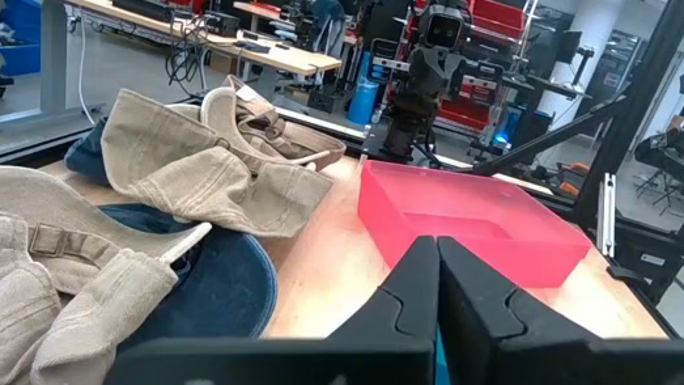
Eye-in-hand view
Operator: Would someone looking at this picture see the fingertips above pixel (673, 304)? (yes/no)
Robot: Yes
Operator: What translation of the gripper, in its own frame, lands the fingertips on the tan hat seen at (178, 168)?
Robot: Left by 0.205 metres; down by 0.058 metres; forward by 0.257 metres
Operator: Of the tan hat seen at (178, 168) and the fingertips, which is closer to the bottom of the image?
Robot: The fingertips
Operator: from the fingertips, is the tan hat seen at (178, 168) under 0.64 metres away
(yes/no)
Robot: Yes
